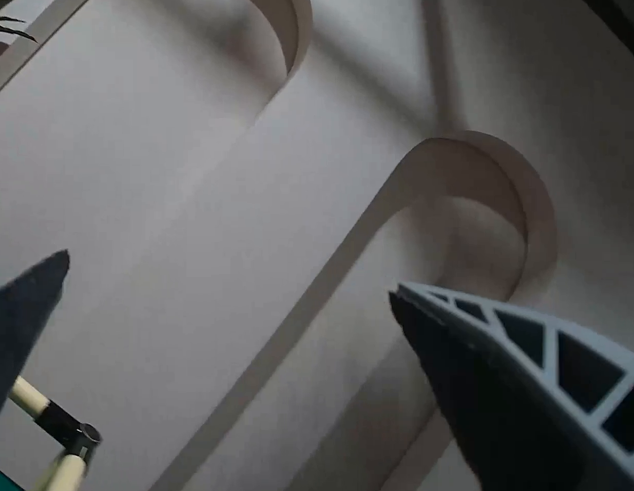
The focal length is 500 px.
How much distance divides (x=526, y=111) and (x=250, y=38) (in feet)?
4.001

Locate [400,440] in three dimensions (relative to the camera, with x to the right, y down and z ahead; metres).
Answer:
(0.354, 0.821, 2.250)

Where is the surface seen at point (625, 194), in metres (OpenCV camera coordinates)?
(1.435, -0.207, 2.362)

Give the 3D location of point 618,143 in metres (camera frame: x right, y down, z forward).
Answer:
(1.420, -0.441, 2.347)

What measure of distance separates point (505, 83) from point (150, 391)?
1.852 m

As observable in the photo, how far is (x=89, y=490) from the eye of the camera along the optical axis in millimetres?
1643

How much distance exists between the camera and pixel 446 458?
2062 mm

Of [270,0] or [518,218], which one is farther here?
[518,218]

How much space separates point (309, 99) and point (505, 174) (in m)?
1.050

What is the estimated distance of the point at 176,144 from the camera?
186.8 cm

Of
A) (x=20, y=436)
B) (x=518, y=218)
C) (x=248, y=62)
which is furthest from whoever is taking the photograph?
(x=518, y=218)

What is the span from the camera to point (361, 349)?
2179 millimetres

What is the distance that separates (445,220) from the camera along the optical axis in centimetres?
229.2

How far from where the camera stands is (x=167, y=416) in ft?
5.617

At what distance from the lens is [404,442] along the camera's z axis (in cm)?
225.7

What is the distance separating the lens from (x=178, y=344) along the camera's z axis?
1712 millimetres

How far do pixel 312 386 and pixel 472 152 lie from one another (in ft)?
4.043

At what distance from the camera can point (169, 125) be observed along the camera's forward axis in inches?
73.09

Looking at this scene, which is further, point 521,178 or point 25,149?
point 521,178

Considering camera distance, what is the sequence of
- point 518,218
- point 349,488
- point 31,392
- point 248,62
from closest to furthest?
point 31,392 < point 248,62 < point 349,488 < point 518,218

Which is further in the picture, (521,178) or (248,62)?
(521,178)

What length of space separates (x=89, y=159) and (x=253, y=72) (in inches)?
29.45

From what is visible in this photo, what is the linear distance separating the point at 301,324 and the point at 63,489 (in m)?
1.624
